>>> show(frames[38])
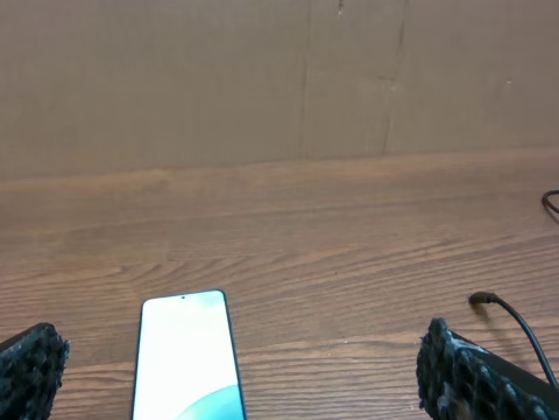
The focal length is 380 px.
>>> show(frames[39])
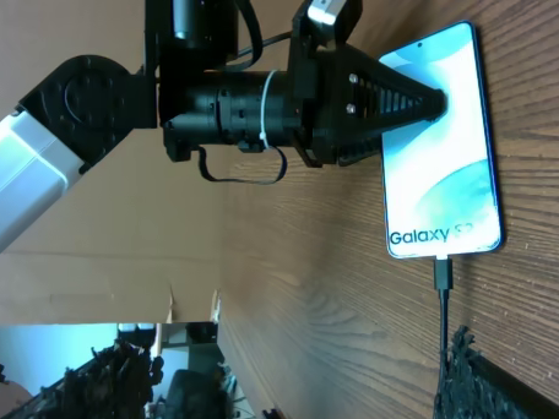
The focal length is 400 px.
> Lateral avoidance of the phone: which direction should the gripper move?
left
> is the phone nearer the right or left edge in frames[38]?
left
